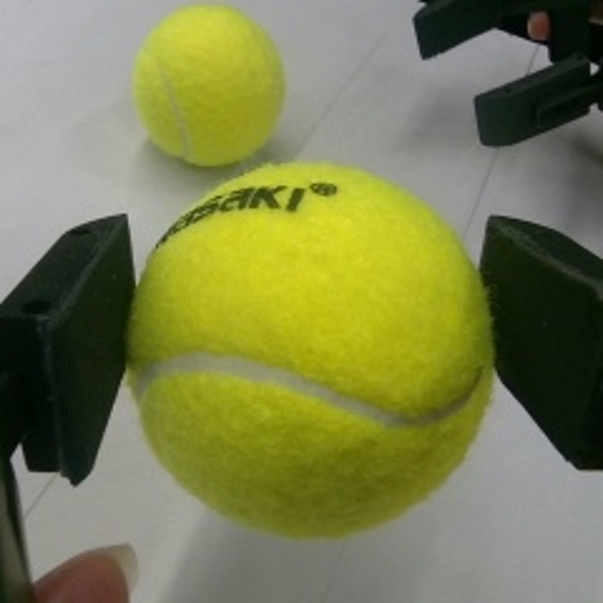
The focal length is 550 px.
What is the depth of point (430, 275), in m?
0.084
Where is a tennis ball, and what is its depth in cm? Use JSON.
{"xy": [310, 342], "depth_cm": 7.7}
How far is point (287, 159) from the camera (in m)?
0.275
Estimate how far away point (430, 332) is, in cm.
8.1
